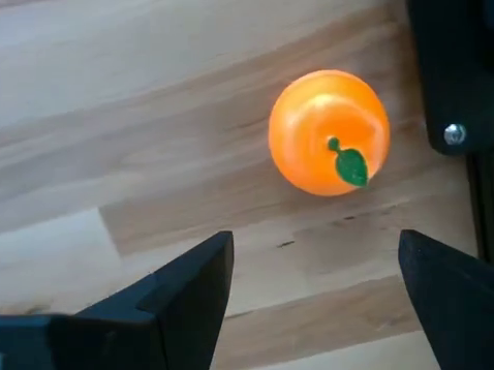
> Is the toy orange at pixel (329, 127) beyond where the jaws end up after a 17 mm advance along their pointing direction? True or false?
True.
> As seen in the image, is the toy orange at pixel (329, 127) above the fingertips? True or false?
True.
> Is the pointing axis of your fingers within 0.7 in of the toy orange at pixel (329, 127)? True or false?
False.
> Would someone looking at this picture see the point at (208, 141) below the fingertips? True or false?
False.
